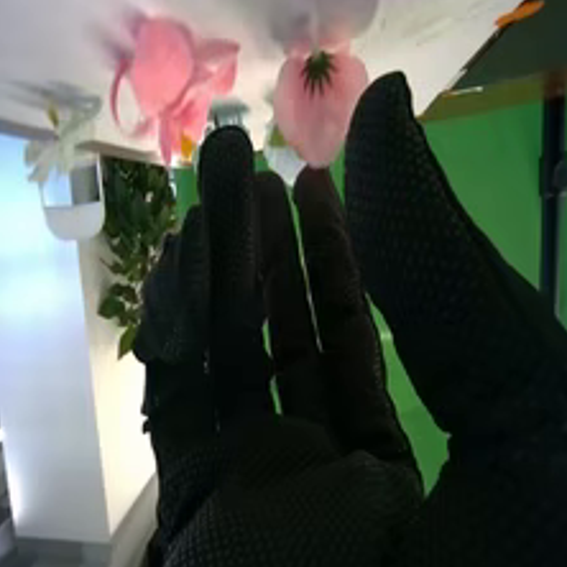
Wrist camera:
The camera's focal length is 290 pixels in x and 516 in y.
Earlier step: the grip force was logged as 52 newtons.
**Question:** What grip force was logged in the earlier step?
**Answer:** The logged grip force was 52 newtons.

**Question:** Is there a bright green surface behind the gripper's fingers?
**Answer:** Yes, a bright green surface shows behind the fingers.

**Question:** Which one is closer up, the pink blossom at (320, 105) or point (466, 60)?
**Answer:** The pink blossom at (320, 105).

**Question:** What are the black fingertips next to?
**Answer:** Pink flowers

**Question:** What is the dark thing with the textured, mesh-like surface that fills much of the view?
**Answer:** It is a black hand-shaped gripper or gloved hand with several fingers.

